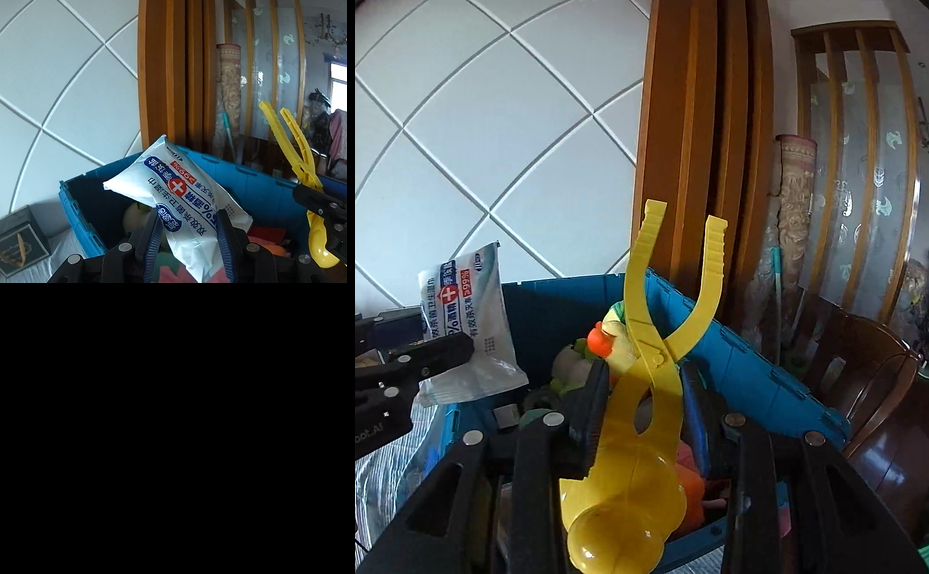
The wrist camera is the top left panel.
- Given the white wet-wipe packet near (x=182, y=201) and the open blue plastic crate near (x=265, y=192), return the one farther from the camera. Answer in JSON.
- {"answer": "open blue plastic crate"}
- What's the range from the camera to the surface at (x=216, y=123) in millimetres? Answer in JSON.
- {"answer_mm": 1137}
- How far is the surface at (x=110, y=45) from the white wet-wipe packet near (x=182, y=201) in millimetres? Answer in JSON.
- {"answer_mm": 782}
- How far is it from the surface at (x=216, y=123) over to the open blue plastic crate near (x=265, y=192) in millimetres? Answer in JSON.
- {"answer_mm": 787}
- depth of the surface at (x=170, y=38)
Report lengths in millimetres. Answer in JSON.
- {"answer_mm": 718}
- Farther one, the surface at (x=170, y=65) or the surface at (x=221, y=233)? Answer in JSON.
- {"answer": "surface at (x=170, y=65)"}
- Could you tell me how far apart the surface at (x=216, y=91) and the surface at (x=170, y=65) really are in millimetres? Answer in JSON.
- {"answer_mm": 434}
